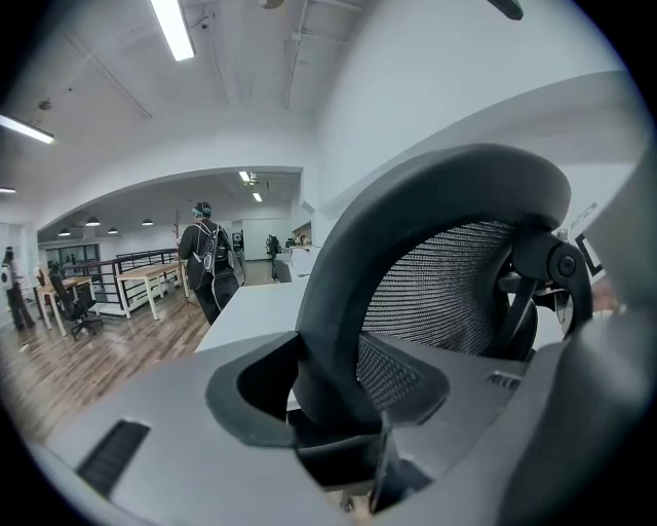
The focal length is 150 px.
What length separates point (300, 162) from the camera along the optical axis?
6.425 feet

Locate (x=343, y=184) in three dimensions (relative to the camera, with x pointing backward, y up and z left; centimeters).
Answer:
(-118.2, 63.0, -12.3)

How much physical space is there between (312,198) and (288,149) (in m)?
0.819

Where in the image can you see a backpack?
(206, 258)

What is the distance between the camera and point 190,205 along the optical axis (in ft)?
12.454

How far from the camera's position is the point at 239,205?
434.6 cm

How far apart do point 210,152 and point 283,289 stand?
222.2 centimetres

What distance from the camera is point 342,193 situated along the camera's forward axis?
48.21 inches

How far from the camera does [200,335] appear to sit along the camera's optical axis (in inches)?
61.03

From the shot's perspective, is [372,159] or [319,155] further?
[319,155]

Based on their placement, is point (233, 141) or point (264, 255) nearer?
point (233, 141)

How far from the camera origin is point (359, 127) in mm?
855

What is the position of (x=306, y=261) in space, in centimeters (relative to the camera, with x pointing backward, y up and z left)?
(-136.5, 0.1, 19.4)

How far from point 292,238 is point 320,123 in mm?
3560

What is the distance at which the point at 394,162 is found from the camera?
2.071ft

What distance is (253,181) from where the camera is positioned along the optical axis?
12.920 feet

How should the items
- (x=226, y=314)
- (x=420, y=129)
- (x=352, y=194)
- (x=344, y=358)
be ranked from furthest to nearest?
(x=352, y=194), (x=226, y=314), (x=420, y=129), (x=344, y=358)

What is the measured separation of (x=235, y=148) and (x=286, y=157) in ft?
2.469
